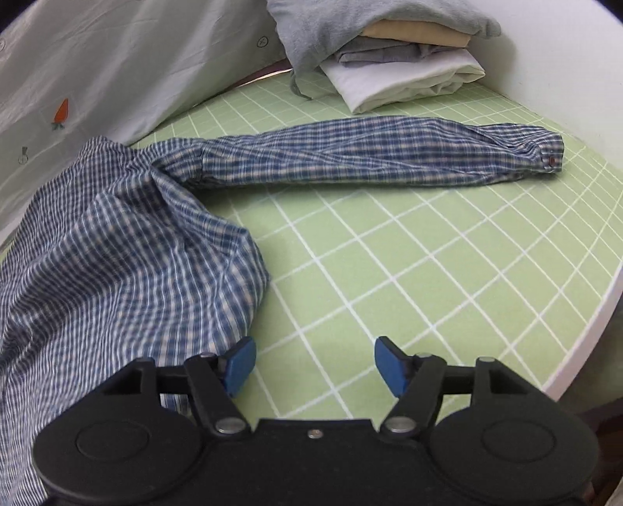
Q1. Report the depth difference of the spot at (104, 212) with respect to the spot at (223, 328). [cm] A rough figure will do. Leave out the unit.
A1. 4

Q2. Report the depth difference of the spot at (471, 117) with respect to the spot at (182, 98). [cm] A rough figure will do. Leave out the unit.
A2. -11

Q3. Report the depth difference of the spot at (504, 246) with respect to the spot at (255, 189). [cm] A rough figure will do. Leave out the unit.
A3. -8

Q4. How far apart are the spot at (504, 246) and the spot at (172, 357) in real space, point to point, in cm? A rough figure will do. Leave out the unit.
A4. 26

